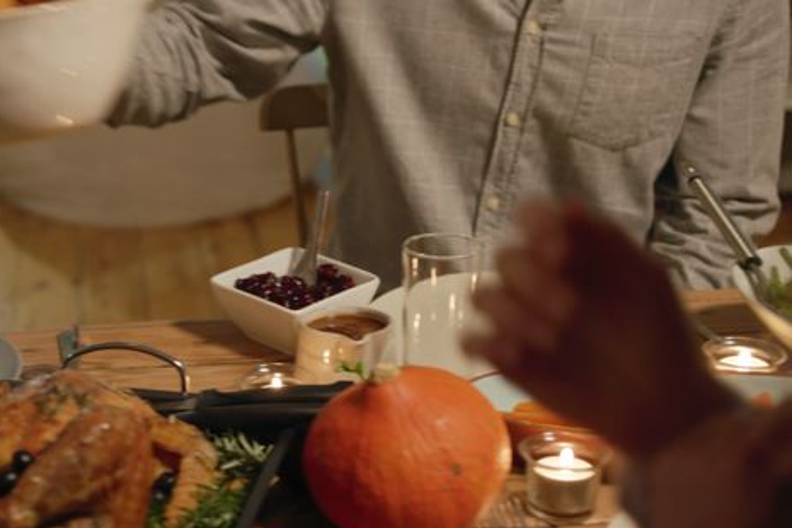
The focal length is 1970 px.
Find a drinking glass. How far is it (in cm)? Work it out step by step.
Location: (441, 300)
Edge pixels: (438, 367), (443, 234)
Size in pixels = sqrt((443 - 438)**2 + (367 - 234)**2) = 133 px
Physical size ~ 12.4 cm
Distance from the camera = focal length * physical size / size in pixels = 1970 * 12.4 / 133 = 183.7 cm
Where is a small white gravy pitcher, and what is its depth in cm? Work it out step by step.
Location: (341, 344)
Edge pixels: (297, 361), (392, 324)
Size in pixels = sqrt((392 - 297)**2 + (361 - 324)**2) = 102 px
Physical size ~ 9.6 cm
Distance from the camera = focal length * physical size / size in pixels = 1970 * 9.6 / 102 = 185.4 cm
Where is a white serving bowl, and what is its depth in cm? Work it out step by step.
Location: (276, 315)
Edge pixels: (220, 305), (378, 285)
Size in pixels = sqrt((378 - 220)**2 + (305 - 285)**2) = 159 px
Physical size ~ 16.0 cm
Distance from the camera = focal length * physical size / size in pixels = 1970 * 16.0 / 159 = 198.2 cm
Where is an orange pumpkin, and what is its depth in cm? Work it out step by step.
Location: (406, 457)
Edge pixels: (305, 476), (506, 440)
Size in pixels = sqrt((506 - 305)**2 + (476 - 440)**2) = 204 px
Physical size ~ 16.5 cm
Distance from the camera = focal length * physical size / size in pixels = 1970 * 16.5 / 204 = 159.3 cm
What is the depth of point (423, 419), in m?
1.587
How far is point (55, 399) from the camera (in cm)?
161.4
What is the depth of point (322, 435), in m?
1.619
